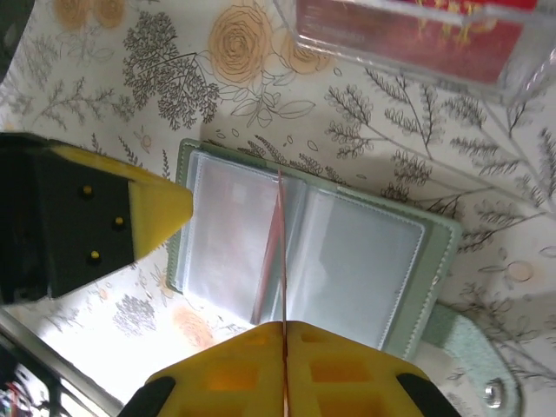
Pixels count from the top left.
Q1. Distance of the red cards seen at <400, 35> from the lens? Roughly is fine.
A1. roughly 130mm

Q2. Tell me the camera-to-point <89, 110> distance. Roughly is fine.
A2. roughly 248mm

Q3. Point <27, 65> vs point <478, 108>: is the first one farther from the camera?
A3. yep

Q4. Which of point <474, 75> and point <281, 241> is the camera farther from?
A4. point <281, 241>

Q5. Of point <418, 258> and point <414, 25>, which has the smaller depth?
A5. point <414, 25>

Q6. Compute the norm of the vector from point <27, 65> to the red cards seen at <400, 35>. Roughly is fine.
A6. roughly 294mm

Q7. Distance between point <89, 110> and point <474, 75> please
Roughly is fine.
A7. roughly 247mm

